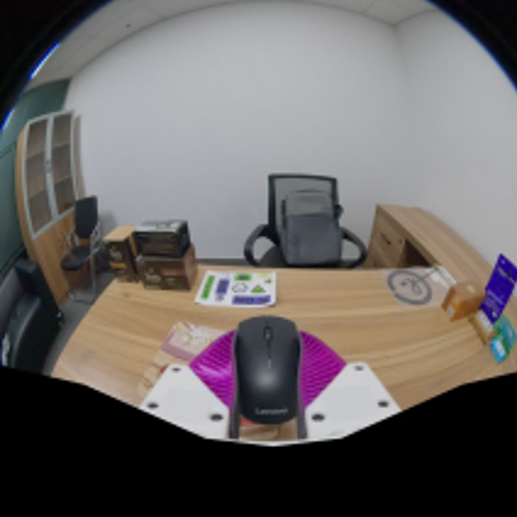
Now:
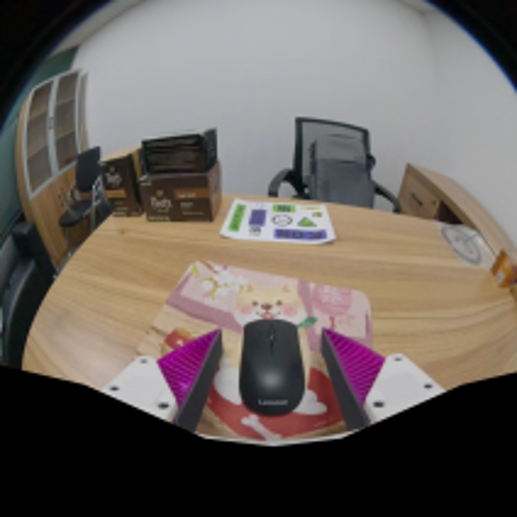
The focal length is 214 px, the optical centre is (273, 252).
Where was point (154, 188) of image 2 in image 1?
[147, 267]
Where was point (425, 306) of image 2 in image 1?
[344, 351]
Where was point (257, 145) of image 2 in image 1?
[238, 199]
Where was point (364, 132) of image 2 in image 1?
[332, 181]
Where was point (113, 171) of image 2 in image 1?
[115, 249]
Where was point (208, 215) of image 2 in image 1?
[186, 286]
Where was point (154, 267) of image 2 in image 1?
[151, 324]
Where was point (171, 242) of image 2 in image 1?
[162, 306]
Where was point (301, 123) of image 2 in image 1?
[273, 179]
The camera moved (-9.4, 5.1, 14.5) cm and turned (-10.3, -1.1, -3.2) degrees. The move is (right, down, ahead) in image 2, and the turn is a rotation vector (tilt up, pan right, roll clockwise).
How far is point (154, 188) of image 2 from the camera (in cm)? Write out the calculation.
Match in image 1: (147, 267)
Lens distortion: too large to triangulate
Depth by eye ≈ 34.5 cm
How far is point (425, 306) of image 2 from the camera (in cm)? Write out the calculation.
Match in image 1: (344, 351)
Lens distortion: too large to triangulate
Depth by eye ≈ 25.8 cm
